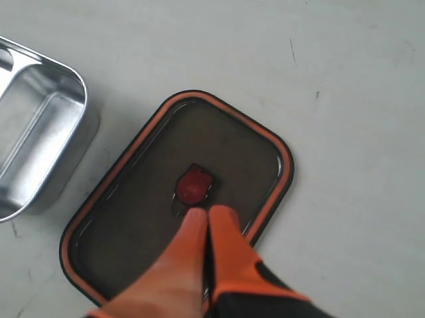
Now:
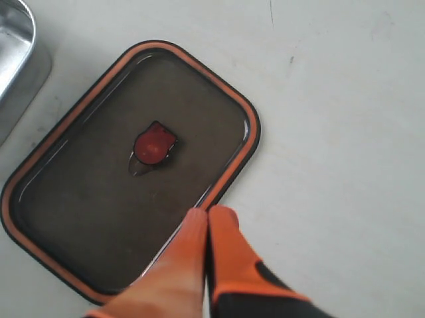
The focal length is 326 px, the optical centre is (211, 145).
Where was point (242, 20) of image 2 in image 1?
[266, 64]
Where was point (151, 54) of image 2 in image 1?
[185, 103]
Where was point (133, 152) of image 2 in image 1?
[174, 194]
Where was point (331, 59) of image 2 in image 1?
[357, 90]
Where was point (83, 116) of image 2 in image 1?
[129, 164]
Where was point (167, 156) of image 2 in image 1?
[206, 195]
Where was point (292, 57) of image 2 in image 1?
[318, 93]
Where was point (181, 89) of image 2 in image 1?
[215, 131]
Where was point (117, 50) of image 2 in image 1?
[156, 102]
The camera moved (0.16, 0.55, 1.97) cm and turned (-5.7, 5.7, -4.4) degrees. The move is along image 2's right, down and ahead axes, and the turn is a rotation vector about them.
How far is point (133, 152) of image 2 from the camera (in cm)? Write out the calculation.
Same point in image 1: (174, 194)
Lens distortion: small
Corrected for the turn = (174, 194) rotated by (5.7, -5.7, 4.4) degrees = (139, 158)
Disparity in x = 139 - 133 = 6 px, too small to triangulate
Depth ≈ 30.3 cm
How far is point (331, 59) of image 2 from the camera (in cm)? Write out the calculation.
Same point in image 1: (357, 90)
Lens distortion: small
Corrected for the turn = (357, 90) rotated by (5.7, -5.7, 4.4) degrees = (327, 69)
Disparity in y = 69 - 59 = 10 px
Pixels from centre = 69 - 145 = -76 px
Depth = (focal length × move down - pixels from centre × move ahead) / disparity = (326 × 0.55 - (-76) × 1.97) / 10 = (179.3 - (-149.72)) / 10 = 329.02 / 10 = 32.9 cm
